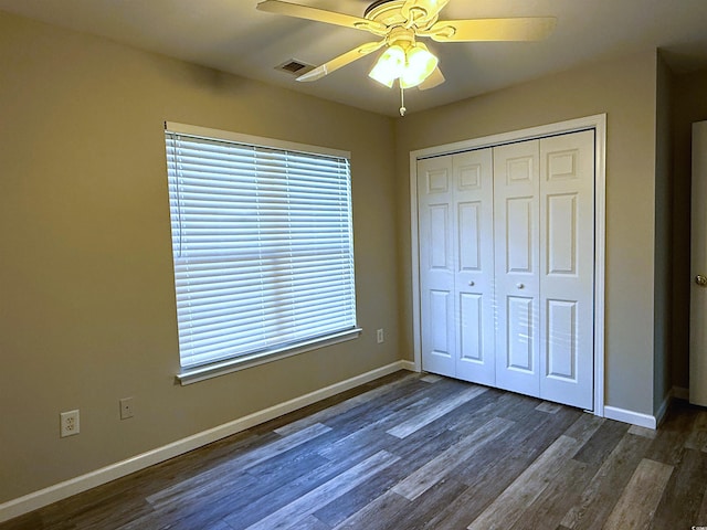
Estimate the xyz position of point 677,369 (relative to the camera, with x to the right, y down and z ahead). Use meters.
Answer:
(2.42, 0.78, 3.24)

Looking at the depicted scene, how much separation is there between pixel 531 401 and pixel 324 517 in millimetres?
1961

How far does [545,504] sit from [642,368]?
4.20 ft

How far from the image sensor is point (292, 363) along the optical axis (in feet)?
10.7

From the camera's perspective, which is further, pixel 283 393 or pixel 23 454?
pixel 283 393

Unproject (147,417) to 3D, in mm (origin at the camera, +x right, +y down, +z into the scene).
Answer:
(-1197, 889, 2520)

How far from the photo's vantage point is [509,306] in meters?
3.41

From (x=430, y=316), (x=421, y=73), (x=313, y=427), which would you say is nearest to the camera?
(x=421, y=73)

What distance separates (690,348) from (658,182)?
124 cm

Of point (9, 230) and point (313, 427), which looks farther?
point (313, 427)

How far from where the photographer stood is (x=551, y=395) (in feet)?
10.6

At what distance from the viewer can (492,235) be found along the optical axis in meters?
3.45

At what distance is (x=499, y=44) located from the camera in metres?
2.50

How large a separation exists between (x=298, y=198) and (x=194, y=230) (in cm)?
86

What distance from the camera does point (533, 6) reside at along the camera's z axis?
6.79ft

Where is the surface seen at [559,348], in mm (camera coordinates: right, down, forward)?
(1500, 607, 3158)

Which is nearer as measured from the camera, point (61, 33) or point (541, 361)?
point (61, 33)

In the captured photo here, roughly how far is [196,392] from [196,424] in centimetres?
20

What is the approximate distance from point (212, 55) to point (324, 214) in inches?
53.6

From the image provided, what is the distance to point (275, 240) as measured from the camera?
311 centimetres

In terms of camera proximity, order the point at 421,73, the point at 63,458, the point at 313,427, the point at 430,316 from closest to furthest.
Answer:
the point at 421,73, the point at 63,458, the point at 313,427, the point at 430,316

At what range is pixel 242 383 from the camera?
2955mm

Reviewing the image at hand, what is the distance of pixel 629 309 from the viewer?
9.27 feet
